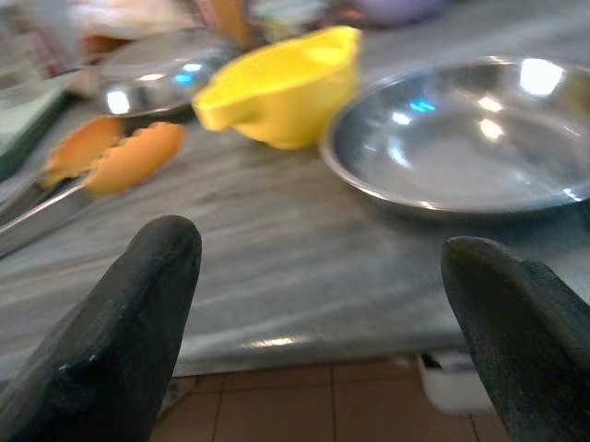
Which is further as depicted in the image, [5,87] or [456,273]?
[5,87]

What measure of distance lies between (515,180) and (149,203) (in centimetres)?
23.3

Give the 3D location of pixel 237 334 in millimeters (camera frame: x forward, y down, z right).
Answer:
(167, 52, -28)

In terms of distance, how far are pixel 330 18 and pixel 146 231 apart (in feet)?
1.46

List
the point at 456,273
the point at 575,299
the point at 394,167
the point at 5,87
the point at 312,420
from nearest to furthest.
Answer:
the point at 575,299, the point at 456,273, the point at 394,167, the point at 5,87, the point at 312,420

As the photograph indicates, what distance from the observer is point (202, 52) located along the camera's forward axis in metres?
0.36

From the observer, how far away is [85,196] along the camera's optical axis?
27.8 cm

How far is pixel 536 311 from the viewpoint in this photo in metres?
0.07

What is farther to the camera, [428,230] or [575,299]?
[428,230]

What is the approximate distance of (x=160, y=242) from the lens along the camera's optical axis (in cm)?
8.2

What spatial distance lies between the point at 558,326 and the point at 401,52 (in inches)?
14.14

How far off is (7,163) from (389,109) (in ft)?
1.26

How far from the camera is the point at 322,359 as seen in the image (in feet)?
0.52

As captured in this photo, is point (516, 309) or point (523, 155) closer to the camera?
point (516, 309)

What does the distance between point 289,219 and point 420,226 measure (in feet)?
0.24

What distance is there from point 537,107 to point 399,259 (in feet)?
0.46

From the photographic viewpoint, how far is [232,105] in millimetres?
243

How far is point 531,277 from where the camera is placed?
7.2cm

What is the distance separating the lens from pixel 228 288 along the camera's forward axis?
18.9 cm

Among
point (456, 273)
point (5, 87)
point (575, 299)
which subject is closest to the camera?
point (575, 299)

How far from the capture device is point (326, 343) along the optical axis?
0.16m

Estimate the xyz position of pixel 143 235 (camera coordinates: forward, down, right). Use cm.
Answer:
(8.5, 0.4, -3.5)

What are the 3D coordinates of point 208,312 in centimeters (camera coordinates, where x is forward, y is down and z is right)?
(18.0, 4.5, -4.4)
